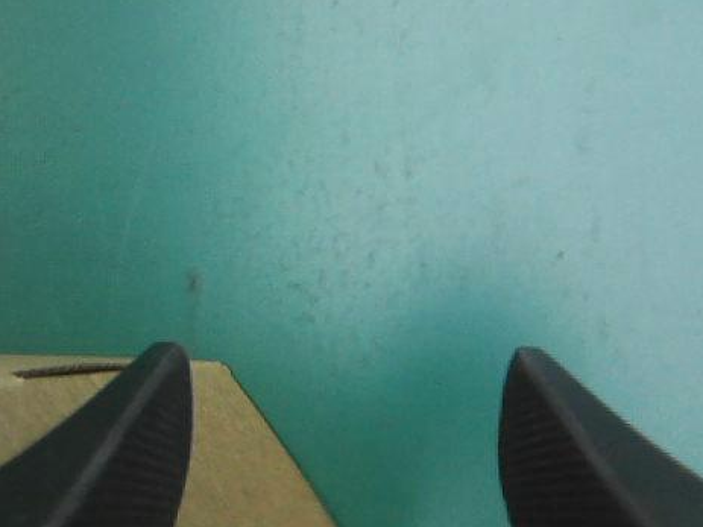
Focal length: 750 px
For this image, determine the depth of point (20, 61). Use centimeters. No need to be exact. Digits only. 30
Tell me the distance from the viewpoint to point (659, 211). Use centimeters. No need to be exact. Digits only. 26
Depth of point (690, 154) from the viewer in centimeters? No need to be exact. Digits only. 25
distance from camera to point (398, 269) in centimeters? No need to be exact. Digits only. 27
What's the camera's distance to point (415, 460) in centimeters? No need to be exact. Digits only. 26
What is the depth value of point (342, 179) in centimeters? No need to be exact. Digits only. 27
